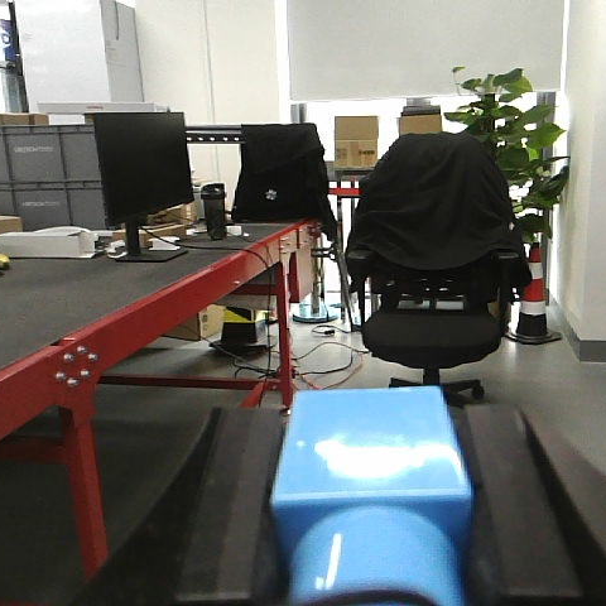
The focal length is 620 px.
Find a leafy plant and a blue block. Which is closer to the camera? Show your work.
Leafy plant: pixel (518, 135), depth ≈ 313.3 cm
Blue block: pixel (373, 495), depth ≈ 8.2 cm
Compare the depths: 8.2 < 313.3
Answer: blue block
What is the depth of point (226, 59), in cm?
347.7
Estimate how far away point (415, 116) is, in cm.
321.6
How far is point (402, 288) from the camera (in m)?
2.384
